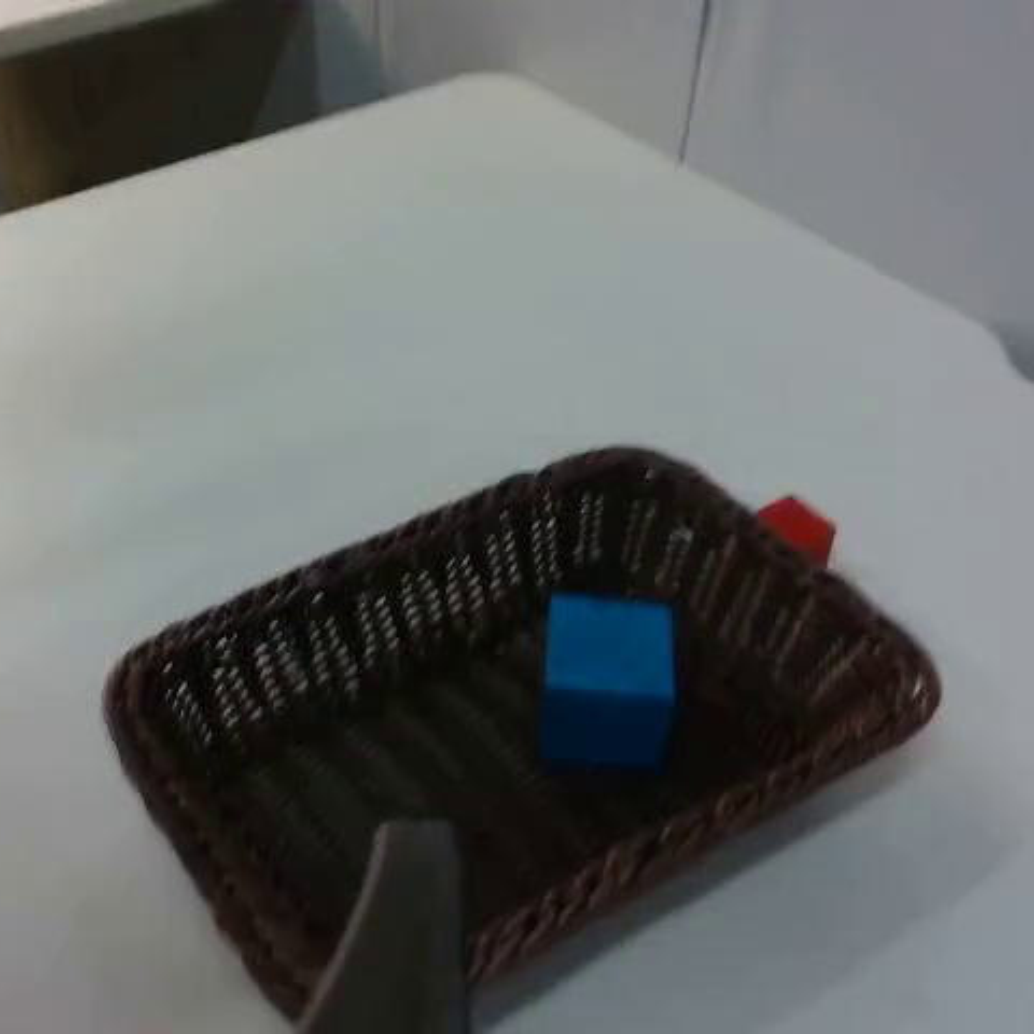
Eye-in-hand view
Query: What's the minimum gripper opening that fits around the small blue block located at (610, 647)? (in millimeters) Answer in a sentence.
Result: Width-wise, the small blue block located at (610, 647) comes in at 48 millimeters.
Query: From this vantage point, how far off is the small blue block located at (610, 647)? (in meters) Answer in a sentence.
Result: The distance from the camera to the small blue block located at (610, 647) is 0.521 meters.
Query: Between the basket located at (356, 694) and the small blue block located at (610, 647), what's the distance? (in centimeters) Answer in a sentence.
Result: In the real scene, the basket located at (356, 694) and the small blue block located at (610, 647) are separated by 11.6 centimeters, point to point.
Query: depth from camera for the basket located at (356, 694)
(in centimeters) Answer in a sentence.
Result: Relative to the camera, the basket located at (356, 694) sits at a depth of 57.4 centimeters.
